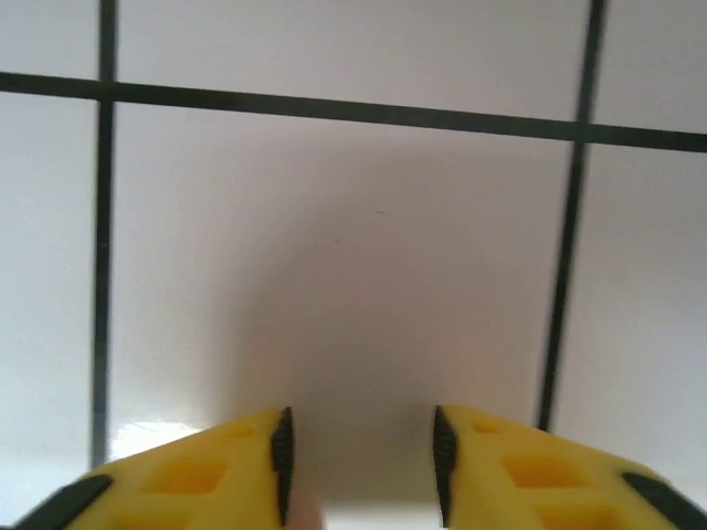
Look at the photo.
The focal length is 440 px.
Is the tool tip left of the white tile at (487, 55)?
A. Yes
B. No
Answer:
A
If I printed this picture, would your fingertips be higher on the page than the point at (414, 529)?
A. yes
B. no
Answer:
A
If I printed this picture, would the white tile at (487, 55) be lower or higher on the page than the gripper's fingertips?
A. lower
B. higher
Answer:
B
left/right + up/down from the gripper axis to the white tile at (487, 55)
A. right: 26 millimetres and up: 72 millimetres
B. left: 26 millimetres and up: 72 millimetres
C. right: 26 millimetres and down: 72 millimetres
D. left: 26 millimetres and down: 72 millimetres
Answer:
A
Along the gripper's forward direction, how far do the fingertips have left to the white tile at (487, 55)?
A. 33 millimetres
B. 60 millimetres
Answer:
A
